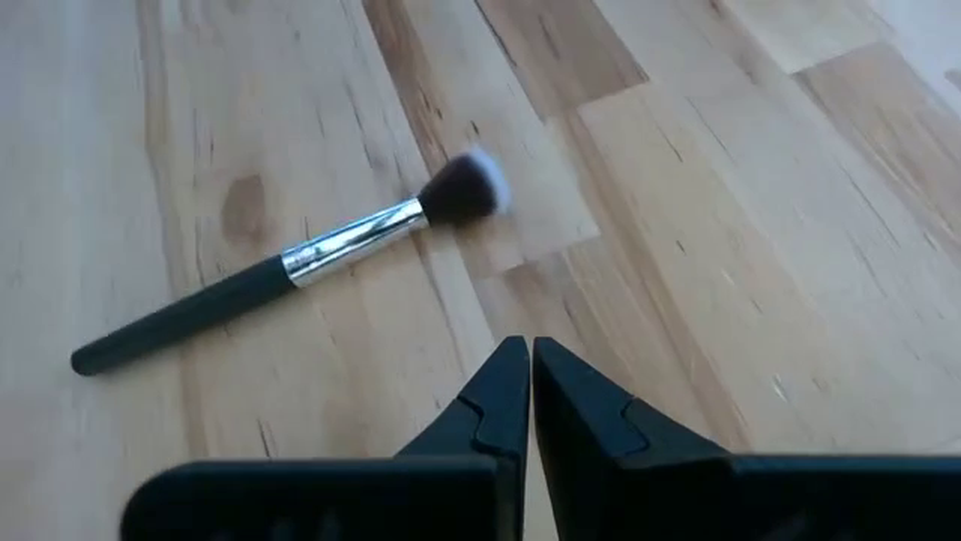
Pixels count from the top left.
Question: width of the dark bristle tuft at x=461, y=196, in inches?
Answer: About 1 in.

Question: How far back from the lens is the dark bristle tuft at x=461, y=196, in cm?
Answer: About 15 cm.

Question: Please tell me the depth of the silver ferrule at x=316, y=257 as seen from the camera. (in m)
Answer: About 0.15 m.

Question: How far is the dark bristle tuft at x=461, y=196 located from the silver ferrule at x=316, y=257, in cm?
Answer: About 5 cm.

